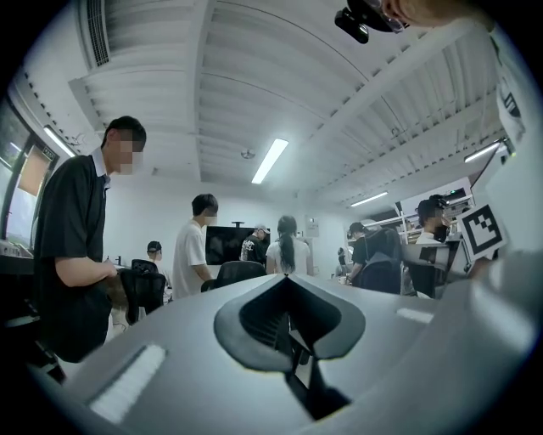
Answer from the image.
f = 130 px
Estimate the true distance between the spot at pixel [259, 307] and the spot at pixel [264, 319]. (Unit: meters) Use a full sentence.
The vector from the spot at pixel [259, 307] to the spot at pixel [264, 319] has a length of 0.014 meters.
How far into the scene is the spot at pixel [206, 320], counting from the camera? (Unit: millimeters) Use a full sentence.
Measured from the camera, the spot at pixel [206, 320] is 47 millimeters away.
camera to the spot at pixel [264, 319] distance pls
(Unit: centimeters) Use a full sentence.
The spot at pixel [264, 319] sits 7.7 centimeters from the camera.
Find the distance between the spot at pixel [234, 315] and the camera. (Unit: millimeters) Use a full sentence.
From the viewpoint of this photo, the spot at pixel [234, 315] is 54 millimeters away.
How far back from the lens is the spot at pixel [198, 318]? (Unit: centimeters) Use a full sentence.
The range from the camera to the spot at pixel [198, 318] is 4.8 centimeters.
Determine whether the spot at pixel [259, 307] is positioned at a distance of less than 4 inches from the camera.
Yes.
